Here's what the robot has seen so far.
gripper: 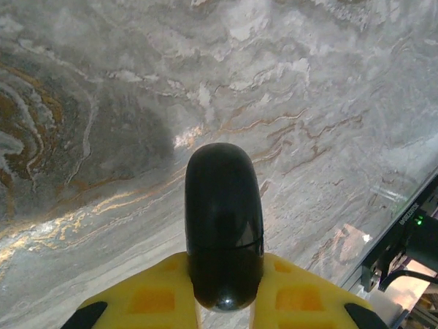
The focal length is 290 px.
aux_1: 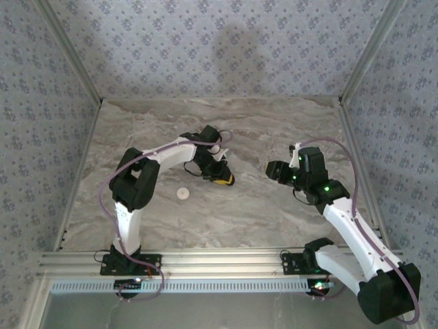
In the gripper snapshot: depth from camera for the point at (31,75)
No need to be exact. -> 79 millimeters.
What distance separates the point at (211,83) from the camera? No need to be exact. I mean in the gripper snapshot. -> 116 millimeters.
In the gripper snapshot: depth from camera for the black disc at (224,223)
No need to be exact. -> 66 millimeters.
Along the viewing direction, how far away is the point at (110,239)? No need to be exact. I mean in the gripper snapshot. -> 114 millimeters.
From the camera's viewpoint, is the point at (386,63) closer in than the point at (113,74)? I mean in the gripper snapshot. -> Nope.
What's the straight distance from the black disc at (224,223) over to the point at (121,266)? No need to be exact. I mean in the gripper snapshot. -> 76 millimeters.
